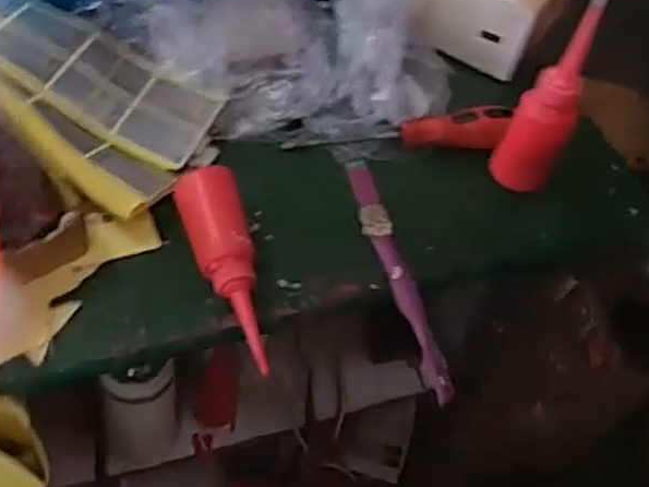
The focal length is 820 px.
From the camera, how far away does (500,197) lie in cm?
74.2

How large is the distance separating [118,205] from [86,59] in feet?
0.47

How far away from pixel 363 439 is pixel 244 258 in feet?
2.21

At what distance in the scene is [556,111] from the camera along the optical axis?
0.63 m

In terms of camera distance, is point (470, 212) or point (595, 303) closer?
point (470, 212)

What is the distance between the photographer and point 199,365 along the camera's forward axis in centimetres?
90.6

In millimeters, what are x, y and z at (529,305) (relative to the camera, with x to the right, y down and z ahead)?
(202, 62, 841)

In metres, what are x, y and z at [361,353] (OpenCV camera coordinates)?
(0.044, 0.135, 1.012)

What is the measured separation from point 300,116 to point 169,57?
0.415ft

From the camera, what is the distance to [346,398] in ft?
3.33

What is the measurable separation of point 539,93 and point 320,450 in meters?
0.56

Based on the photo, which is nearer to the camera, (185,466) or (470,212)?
(470,212)

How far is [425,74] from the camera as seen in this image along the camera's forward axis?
72.6 centimetres

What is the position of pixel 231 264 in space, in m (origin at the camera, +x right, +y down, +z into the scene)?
(-0.067, 0.015, 0.581)

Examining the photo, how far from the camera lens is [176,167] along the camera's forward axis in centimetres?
64.0

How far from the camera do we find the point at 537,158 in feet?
2.24

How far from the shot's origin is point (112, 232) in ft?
2.02

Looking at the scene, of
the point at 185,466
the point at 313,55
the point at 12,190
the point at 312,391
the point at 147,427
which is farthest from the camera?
the point at 185,466

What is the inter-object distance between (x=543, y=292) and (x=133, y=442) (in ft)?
1.47

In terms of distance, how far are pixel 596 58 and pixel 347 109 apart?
139.5 centimetres

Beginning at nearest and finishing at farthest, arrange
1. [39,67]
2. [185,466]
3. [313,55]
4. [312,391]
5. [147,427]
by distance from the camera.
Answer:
[39,67], [313,55], [147,427], [312,391], [185,466]

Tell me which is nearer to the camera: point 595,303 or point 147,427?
point 147,427

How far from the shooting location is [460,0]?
2.514ft
